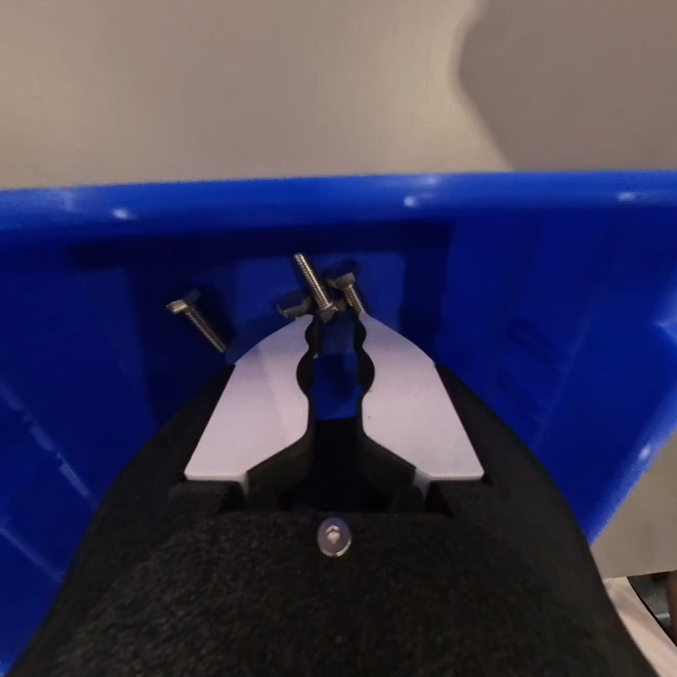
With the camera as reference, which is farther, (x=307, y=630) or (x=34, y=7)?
(x=34, y=7)

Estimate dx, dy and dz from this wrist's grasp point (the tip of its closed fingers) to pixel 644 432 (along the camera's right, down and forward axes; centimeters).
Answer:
(7.9, 3.3, -7.1)

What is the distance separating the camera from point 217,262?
138mm

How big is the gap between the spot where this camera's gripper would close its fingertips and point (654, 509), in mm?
409

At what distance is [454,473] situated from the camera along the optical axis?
6.3 cm

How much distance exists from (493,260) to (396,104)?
76mm

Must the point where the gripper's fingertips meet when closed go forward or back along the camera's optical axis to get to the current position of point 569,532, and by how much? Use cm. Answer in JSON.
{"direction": "back", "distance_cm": 9.0}

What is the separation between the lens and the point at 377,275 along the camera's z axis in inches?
5.87

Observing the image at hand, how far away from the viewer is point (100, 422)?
5.66 inches

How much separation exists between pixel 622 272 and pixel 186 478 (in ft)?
0.382

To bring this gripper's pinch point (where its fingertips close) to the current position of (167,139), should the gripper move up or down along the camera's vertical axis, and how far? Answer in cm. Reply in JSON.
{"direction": "up", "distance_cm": 7.2}

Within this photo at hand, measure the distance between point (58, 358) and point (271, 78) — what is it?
14.7 cm

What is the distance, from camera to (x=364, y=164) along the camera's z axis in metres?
0.127

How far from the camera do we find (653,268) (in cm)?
6.6

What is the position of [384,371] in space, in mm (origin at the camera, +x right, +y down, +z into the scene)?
(15, 11, 92)

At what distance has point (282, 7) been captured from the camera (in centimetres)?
10.2

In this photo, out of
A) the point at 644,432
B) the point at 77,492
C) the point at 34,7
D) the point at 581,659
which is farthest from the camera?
the point at 77,492

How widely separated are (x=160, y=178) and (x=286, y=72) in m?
0.067

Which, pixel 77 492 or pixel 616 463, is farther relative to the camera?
pixel 77 492

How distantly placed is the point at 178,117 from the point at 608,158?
19.3cm

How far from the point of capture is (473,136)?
4.95 inches

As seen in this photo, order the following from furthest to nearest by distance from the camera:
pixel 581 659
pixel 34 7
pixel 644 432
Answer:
pixel 34 7 > pixel 644 432 > pixel 581 659

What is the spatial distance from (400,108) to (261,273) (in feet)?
0.307

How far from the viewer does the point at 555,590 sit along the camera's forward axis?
46 mm

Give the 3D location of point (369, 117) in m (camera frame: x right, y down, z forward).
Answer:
(0.013, -0.093, 0.119)

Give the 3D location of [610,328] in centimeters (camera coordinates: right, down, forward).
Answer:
(7.4, -0.3, 7.7)

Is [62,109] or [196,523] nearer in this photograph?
[196,523]
